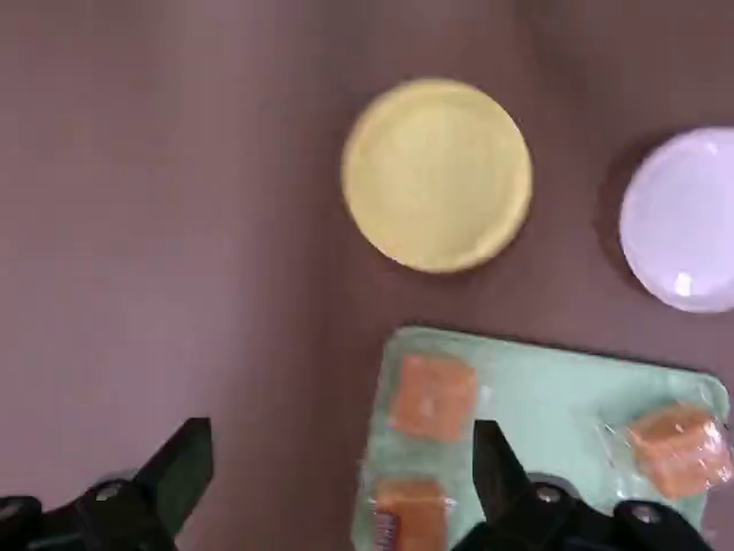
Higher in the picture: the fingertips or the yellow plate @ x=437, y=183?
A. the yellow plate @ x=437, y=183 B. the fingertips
A. the yellow plate @ x=437, y=183
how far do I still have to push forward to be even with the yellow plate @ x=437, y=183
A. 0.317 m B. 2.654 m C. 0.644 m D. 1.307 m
A. 0.317 m
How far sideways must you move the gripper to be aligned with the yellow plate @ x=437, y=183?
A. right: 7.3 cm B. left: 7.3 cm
A. right: 7.3 cm
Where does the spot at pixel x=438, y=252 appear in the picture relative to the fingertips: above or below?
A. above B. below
A. above
